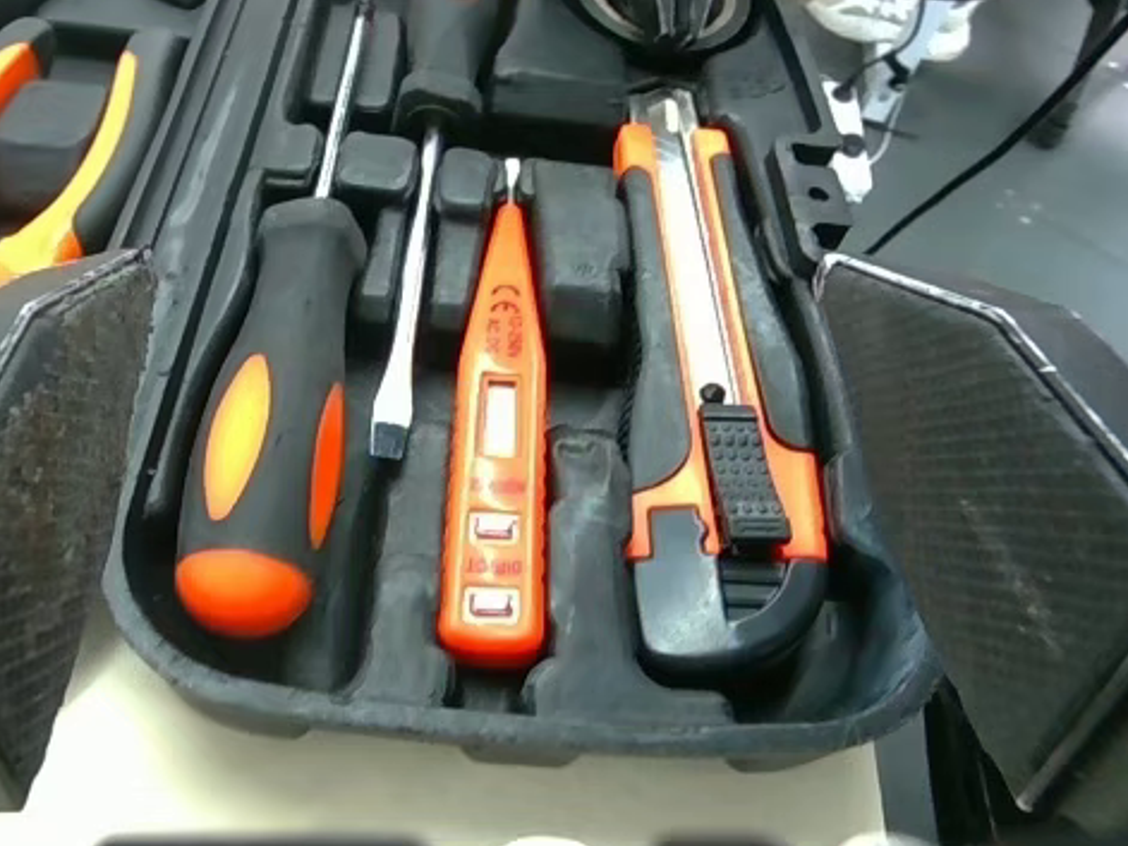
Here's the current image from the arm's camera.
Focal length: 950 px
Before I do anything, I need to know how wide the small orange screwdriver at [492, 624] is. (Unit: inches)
0.7 in
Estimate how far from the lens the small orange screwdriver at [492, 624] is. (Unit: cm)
16.4 cm
